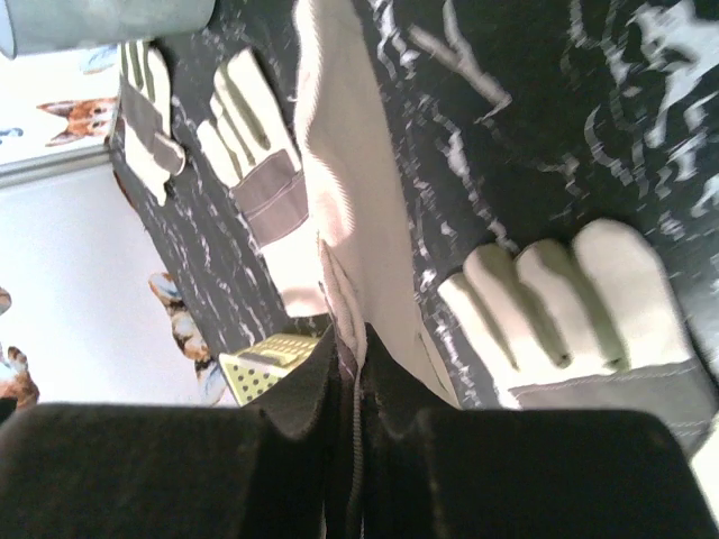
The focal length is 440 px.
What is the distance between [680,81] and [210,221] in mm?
545

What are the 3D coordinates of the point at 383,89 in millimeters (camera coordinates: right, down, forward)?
(16, -127, 301)

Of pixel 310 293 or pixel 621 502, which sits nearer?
pixel 621 502

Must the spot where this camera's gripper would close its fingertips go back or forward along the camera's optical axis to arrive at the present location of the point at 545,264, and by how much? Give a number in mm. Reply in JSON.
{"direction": "forward", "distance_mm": 104}

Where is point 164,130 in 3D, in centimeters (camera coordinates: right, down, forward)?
(-26.2, -19.2, 58.5)

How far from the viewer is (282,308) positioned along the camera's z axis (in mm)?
552

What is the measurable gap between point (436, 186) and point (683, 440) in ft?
0.674

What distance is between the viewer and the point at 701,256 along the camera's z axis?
206mm

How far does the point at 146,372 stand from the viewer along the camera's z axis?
85.2 cm

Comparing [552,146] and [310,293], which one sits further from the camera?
[310,293]

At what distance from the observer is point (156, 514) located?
0.028 meters

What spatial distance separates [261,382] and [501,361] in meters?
0.353

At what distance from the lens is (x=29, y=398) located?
0.741m

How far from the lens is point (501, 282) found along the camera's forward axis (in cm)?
28.1

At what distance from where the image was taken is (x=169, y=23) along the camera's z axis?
0.396 metres

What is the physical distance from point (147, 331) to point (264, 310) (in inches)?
16.05

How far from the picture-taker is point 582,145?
224 millimetres

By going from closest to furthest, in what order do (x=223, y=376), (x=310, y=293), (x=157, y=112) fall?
1. (x=310, y=293)
2. (x=157, y=112)
3. (x=223, y=376)

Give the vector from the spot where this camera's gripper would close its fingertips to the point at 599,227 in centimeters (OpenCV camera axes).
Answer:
(12.7, -4.4, 7.8)

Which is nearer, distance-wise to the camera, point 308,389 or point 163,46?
point 308,389

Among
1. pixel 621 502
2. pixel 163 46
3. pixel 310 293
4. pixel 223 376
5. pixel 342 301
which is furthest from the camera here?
pixel 223 376

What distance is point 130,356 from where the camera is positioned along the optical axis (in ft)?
2.766

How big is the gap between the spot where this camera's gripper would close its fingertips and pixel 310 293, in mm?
325

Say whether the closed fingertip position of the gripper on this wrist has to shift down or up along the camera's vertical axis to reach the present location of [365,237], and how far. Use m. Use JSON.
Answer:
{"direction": "up", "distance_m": 0.031}

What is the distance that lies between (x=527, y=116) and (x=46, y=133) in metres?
0.814

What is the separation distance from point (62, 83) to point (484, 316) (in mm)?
701

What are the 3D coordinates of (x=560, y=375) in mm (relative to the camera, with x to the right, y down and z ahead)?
(127, 65, 279)
